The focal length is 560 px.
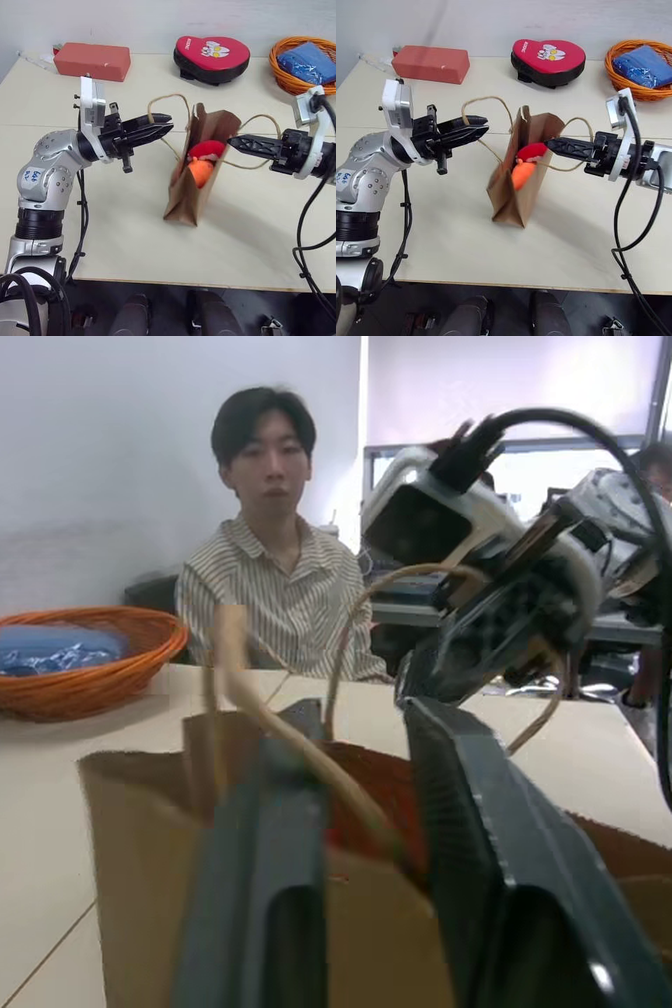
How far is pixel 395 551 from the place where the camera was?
27.2cm

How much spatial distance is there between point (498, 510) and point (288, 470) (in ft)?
2.50

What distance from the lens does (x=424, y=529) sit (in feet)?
0.86

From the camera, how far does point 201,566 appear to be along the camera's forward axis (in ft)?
3.09

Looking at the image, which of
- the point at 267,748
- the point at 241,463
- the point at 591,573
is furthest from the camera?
the point at 241,463

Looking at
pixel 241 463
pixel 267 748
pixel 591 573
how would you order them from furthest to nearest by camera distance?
pixel 241 463, pixel 591 573, pixel 267 748

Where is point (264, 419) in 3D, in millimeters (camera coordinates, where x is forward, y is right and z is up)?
(926, -124, 426)

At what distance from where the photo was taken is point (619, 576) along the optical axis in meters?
0.31

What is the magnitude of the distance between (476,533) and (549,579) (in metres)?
0.04

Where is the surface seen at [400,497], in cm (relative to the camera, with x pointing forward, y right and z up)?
(25.4, 2.9, 7.9)

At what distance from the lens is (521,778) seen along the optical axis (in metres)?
0.07

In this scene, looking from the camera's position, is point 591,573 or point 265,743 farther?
point 591,573

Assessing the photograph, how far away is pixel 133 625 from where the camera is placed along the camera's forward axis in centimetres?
92.2

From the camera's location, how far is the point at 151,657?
66.2 cm

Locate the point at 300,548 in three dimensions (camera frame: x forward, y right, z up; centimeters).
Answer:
(101.9, -6.9, 22.7)

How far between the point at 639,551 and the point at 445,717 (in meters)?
0.27

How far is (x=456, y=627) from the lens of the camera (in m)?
0.24

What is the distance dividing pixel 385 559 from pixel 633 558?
5.41 inches

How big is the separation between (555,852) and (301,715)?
0.143 ft

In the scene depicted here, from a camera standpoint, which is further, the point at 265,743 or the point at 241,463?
the point at 241,463

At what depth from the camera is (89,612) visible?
0.93 metres

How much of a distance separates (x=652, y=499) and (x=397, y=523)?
13.6 cm
